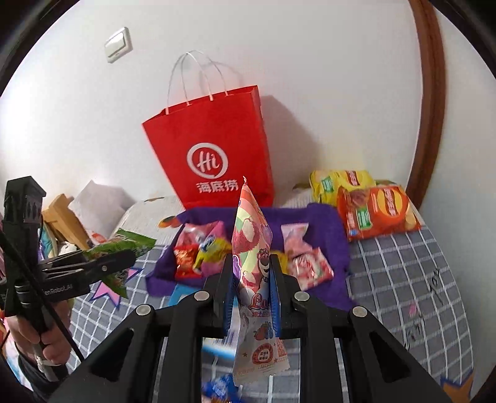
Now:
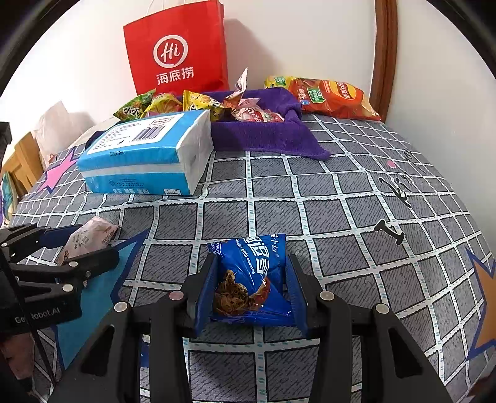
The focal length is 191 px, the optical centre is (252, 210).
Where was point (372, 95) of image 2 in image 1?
[414, 167]
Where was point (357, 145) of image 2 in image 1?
[390, 293]
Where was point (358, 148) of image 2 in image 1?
[390, 298]
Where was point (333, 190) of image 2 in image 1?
hidden
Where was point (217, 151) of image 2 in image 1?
hidden
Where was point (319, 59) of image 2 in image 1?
[365, 140]
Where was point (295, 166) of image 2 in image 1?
hidden
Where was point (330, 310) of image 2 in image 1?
on the gripper
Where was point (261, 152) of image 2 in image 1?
hidden
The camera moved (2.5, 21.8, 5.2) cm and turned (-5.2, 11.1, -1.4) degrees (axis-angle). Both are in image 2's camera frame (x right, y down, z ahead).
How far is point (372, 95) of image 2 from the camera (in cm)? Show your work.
Match in image 1: (414, 167)
Lens distortion: too large to triangulate
Depth by eye ≈ 45.8 cm
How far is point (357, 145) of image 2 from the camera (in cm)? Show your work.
Match in image 1: (390, 293)
Lens distortion: too large to triangulate
Depth by eye ≈ 24.1 cm
